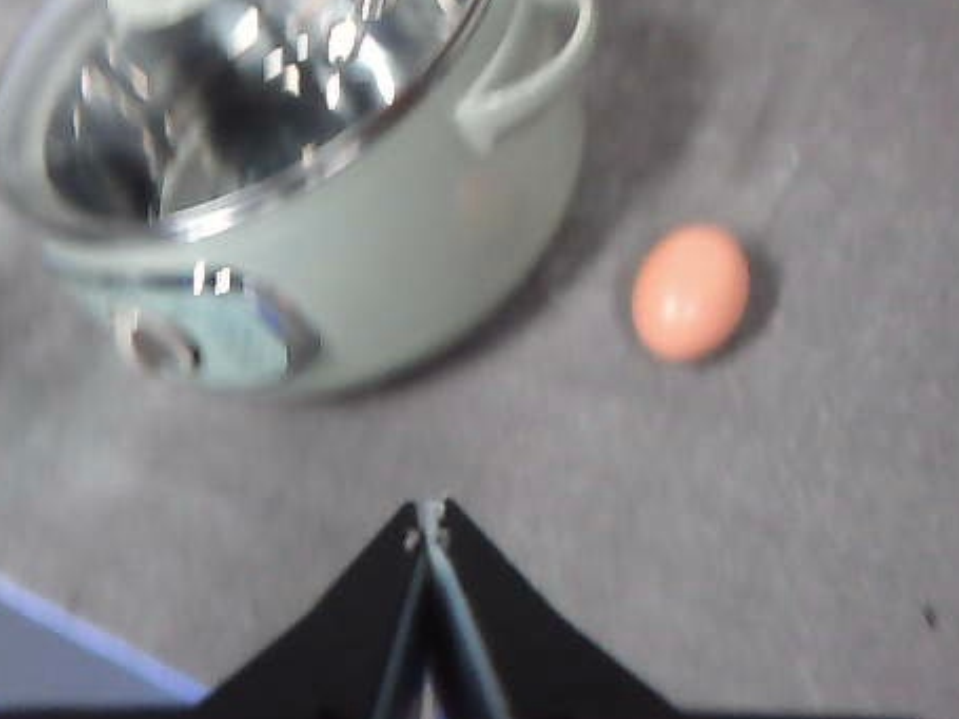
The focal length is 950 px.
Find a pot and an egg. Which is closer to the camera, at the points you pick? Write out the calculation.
Pot: pixel (283, 125), depth ≈ 50.8 cm
Egg: pixel (692, 287), depth ≈ 36.3 cm
Compare the depths: 36.3 < 50.8
Closer: egg
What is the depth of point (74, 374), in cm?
51.7
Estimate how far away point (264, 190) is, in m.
0.325
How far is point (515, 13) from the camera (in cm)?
35.4
